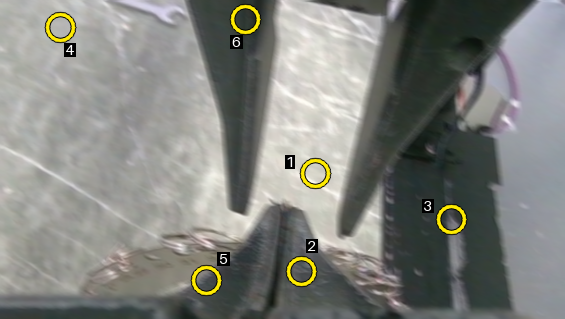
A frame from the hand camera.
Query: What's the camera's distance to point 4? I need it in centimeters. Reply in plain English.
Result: Measured from the camera, point 4 is 57 centimeters away.
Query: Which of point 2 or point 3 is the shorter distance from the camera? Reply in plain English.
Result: Between point 2 and point 3, the lens is nearest to point 2.
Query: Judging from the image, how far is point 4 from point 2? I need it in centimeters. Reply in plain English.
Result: Point 2 lies at a distance from point 4 of about 57 centimeters.
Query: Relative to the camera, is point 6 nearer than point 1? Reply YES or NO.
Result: YES
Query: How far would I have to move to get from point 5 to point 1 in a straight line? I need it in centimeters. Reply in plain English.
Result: The actual distance between point 5 and point 1 is close to 39 centimeters.
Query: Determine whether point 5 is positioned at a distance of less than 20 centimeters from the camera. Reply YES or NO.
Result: YES
